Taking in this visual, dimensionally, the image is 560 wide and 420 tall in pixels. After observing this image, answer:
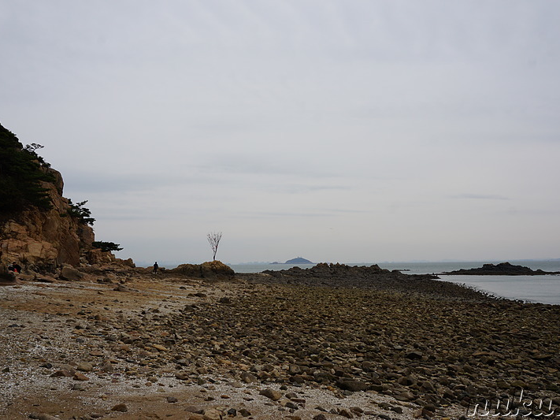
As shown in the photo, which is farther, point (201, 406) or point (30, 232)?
point (30, 232)

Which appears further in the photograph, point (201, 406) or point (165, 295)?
point (165, 295)

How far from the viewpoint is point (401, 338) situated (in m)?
12.7

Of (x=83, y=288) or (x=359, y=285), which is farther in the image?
(x=359, y=285)

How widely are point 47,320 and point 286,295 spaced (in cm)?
1734

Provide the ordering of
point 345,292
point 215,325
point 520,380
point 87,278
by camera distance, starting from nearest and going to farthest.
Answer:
1. point 520,380
2. point 215,325
3. point 87,278
4. point 345,292

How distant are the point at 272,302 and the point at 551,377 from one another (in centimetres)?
1381

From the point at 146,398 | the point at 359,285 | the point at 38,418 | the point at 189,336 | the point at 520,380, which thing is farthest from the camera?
the point at 359,285

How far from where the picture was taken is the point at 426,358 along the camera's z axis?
1016 centimetres

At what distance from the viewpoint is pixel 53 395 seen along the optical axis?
595cm

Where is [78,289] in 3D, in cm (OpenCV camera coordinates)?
(-850, 337, 1769)

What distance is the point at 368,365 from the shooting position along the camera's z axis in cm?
924

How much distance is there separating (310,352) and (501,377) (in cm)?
435

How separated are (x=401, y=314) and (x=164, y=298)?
35.2 ft

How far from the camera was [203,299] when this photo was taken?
20.2 m

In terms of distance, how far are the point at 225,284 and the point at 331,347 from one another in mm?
23048

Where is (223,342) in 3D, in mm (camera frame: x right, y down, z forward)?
(-1459, 3424, 10696)

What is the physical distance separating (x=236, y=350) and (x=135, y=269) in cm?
2937

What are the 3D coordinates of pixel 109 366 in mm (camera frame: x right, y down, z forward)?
(-3047, 2801, 7494)

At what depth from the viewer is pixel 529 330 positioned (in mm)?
14965

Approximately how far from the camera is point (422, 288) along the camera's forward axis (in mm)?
41680

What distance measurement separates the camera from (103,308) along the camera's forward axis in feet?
43.9

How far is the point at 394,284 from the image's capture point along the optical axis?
1836 inches
